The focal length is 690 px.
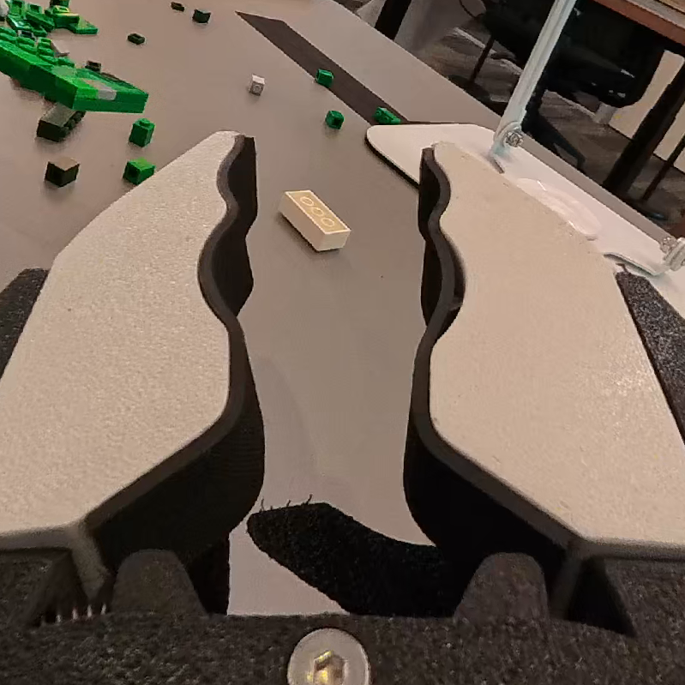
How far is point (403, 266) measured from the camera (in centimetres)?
32.5

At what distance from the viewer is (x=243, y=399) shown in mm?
78

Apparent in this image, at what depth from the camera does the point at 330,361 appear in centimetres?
25.5

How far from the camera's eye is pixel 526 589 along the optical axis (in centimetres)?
6.4

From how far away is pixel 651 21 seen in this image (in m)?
1.428

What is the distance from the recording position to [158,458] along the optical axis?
0.236ft
